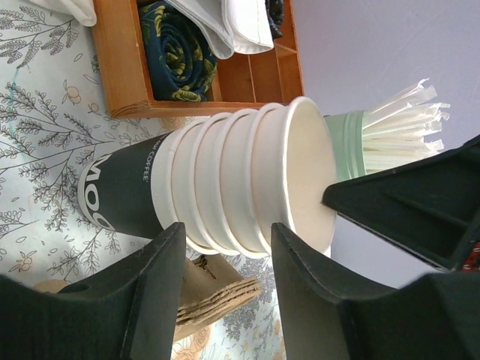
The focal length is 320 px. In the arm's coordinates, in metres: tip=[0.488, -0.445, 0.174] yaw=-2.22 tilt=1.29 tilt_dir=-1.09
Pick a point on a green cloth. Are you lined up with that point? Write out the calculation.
Green cloth: pixel (180, 58)
Going straight down, the gripper lands at: (54, 229)
Gap right in the picture ≈ 0.069 m
Gap up in the picture ≈ 0.154 m
Picture right, in the arm's axes = (cos(yaw), sin(yaw)) = (cos(-2.22), sin(-2.22)) = (-0.605, -0.797)
Picture up, in the arm's axes = (-sin(yaw), cos(yaw)) = (0.797, -0.605)
Move = gap right · picture right + gap up · picture up = 0.069 · (-0.605, -0.797) + 0.154 · (0.797, -0.605) = (0.081, -0.148) m
Goal = tip + move = (0.488, -0.445) + (0.081, -0.148) = (0.569, -0.593) m
Distance to move = √(0.081² + (-0.148)²) = 0.169 m
Lined up (within 0.02 m)? 0.169 ≥ 0.02, so no
